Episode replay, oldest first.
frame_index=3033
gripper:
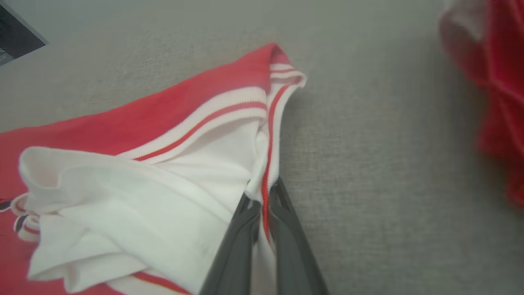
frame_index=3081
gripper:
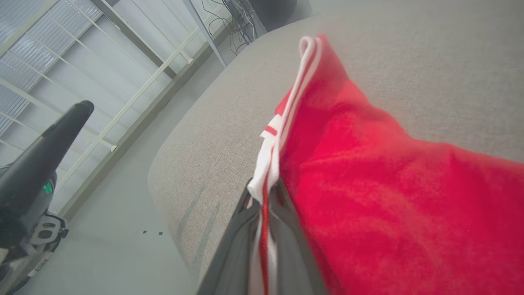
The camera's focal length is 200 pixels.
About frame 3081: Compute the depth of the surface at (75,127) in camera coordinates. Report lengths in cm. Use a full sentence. Measured from the camera, the surface at (75,127) is 13.9 cm away.
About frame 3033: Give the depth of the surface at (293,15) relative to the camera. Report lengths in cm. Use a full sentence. Looking through the camera, the surface at (293,15) is about 16.4 cm away.
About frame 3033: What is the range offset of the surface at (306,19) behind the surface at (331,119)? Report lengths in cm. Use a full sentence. The extra depth of the surface at (306,19) over the surface at (331,119) is 4.5 cm.
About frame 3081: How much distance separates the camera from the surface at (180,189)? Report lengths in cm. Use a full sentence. The distance from the camera to the surface at (180,189) is 31.2 cm.
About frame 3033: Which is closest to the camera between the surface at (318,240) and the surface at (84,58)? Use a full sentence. Measured from the camera, the closer of the surface at (318,240) and the surface at (84,58) is the surface at (318,240).
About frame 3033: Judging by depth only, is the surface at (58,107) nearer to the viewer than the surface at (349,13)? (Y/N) N
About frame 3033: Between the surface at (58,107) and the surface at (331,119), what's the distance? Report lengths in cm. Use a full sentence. In the real scene, the surface at (58,107) and the surface at (331,119) are separated by 24.4 cm, point to point.
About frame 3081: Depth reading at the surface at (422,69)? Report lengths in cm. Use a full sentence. The surface at (422,69) is at a depth of 16.4 cm.
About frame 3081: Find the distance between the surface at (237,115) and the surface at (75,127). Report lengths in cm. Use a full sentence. The surface at (75,127) lies at a distance from the surface at (237,115) of about 20.2 cm.
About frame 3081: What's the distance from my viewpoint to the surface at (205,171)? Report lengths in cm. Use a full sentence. The distance from the camera to the surface at (205,171) is 28.9 cm.
